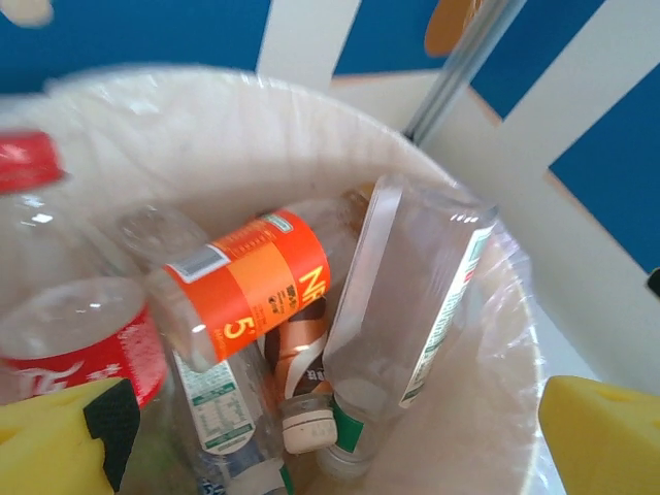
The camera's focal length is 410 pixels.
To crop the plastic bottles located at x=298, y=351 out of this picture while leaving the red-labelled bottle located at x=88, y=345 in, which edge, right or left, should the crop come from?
Right.
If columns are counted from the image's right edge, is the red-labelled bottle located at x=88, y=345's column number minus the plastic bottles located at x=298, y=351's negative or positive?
Positive.
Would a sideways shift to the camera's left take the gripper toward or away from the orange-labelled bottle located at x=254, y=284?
Toward.
